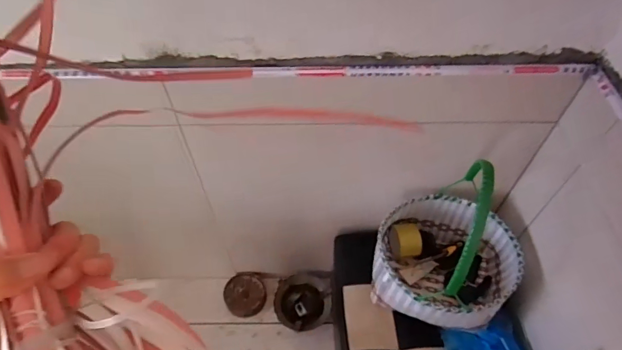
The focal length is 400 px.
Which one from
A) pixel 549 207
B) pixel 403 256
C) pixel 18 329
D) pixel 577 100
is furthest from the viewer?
pixel 403 256

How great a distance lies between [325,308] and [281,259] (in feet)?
0.744

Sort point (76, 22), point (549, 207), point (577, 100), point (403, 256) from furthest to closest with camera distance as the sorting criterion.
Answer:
1. point (403, 256)
2. point (549, 207)
3. point (577, 100)
4. point (76, 22)

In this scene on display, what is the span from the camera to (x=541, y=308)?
2.956ft

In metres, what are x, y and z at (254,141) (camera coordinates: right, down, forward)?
(-0.170, -0.100, 1.194)

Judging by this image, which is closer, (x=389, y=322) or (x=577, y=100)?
(x=577, y=100)

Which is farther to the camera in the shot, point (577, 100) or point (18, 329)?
point (577, 100)

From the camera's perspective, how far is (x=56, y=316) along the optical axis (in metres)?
0.254

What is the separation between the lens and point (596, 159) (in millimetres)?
728

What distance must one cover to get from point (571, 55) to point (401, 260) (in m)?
0.618

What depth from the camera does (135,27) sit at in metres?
0.784

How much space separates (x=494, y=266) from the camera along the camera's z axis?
104.7 cm

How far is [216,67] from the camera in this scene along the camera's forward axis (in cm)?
75.3

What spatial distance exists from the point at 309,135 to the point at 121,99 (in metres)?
0.585

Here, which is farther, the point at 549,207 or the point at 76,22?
the point at 549,207

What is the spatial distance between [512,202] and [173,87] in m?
0.863

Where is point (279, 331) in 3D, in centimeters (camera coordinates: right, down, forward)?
(-10.8, 53.6, 134.3)

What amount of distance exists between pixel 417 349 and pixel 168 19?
3.039 feet

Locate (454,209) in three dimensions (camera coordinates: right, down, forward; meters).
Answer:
(0.370, 0.091, 1.019)

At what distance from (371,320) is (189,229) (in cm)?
63.2

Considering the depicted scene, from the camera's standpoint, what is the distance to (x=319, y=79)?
0.786 metres

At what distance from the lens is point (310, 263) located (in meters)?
1.368

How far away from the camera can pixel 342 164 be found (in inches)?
48.39
